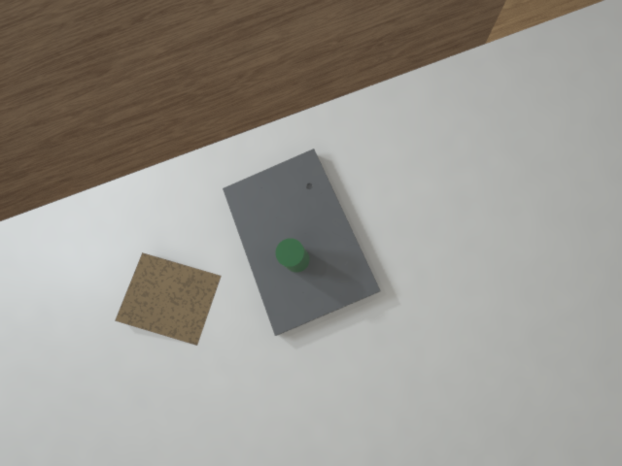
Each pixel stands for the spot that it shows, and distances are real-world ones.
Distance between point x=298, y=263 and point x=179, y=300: 16.9 centimeters
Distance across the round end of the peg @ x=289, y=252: 3.0 centimeters
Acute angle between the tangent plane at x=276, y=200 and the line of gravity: 90°
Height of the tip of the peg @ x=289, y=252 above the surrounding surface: 4.5 centimeters
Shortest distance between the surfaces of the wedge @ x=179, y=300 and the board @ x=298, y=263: 4.2 centimeters
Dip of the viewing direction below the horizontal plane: 74°
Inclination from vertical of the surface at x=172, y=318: 81°
